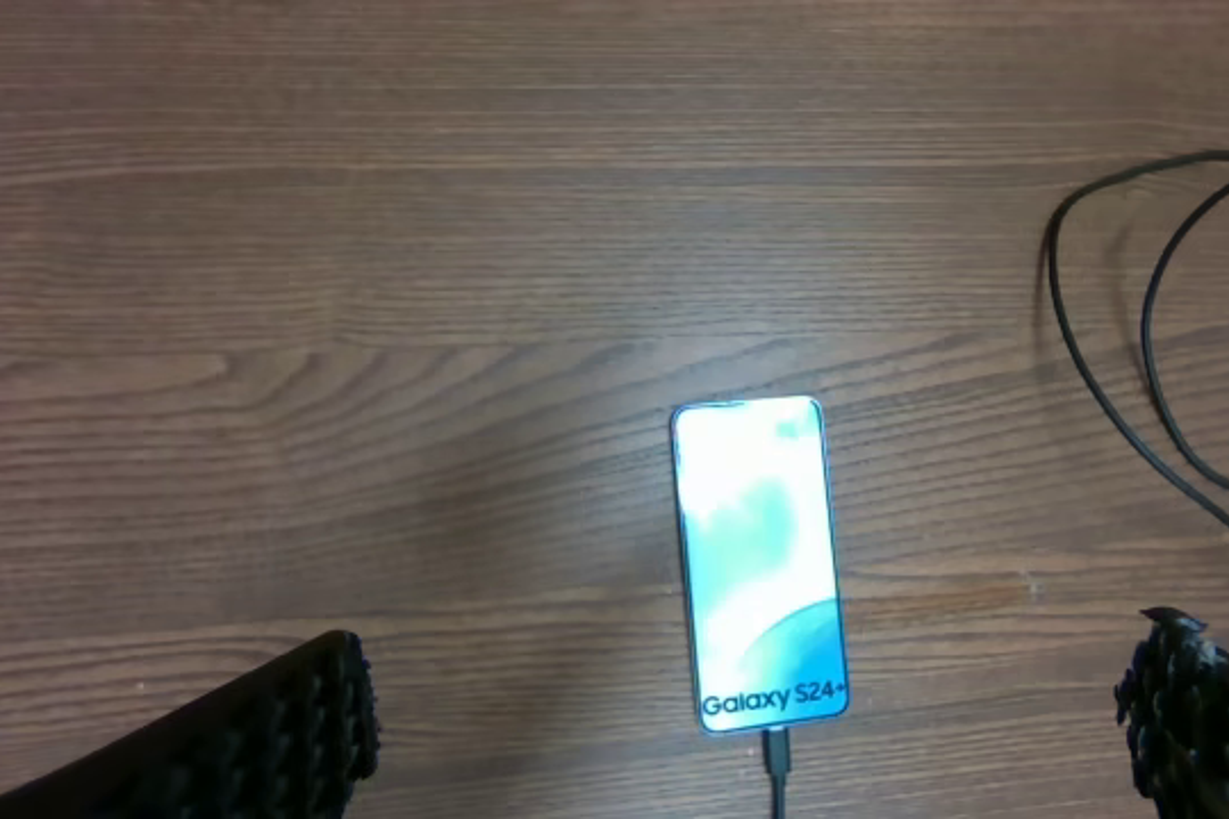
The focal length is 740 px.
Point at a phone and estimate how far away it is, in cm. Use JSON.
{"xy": [754, 497], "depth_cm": 36.5}
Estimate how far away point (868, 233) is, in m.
0.40
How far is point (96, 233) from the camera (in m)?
0.34
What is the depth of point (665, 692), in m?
0.36
